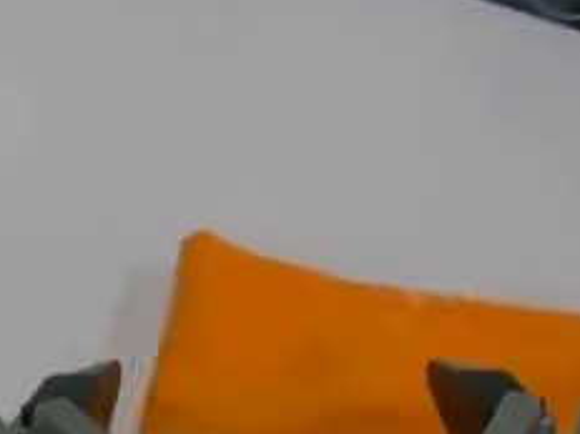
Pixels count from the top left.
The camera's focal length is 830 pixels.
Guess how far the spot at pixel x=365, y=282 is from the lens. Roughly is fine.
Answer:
14 inches.
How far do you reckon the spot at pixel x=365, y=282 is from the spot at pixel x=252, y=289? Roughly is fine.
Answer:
2 inches.
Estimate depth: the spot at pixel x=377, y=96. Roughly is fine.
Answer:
19 inches.
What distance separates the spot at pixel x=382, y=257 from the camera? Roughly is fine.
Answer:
15 inches.
